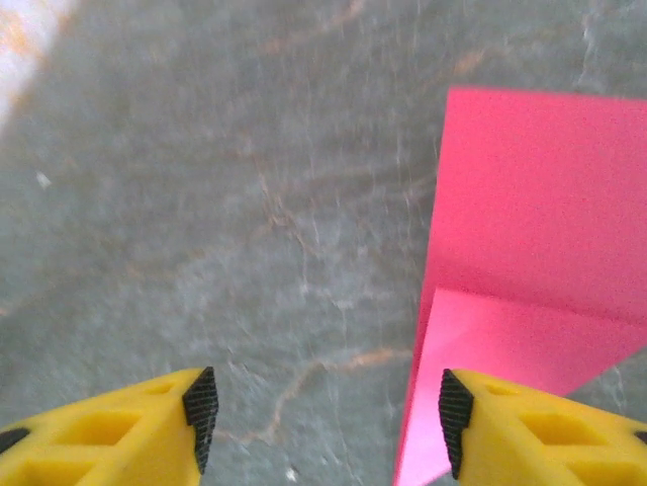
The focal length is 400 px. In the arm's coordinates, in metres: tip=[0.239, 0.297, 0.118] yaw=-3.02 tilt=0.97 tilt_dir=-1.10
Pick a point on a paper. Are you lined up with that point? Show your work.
Paper: at (536, 272)
Going straight down, the gripper lands at: (422, 403)
Offset right in the image ≈ 0.053 m
Offset up in the image ≈ 0.050 m
Image right, in the arm's axes = (cos(yaw), sin(yaw)) = (cos(-3.02), sin(-3.02)) = (-0.993, -0.121)
Image up, in the arm's axes = (-sin(yaw), cos(yaw)) = (0.121, -0.993)
Move = offset right × image right + offset up × image up = 0.053 × (-0.993, -0.121) + 0.050 × (0.121, -0.993) = (-0.047, -0.056) m
Target = tip + move = (0.239, 0.297) + (-0.047, -0.056) = (0.192, 0.241) m
Distance to move = √((-0.047)² + (-0.056)²) = 0.073 m
Lined up (within 0.02 m)? 0.073 ≥ 0.02, so no
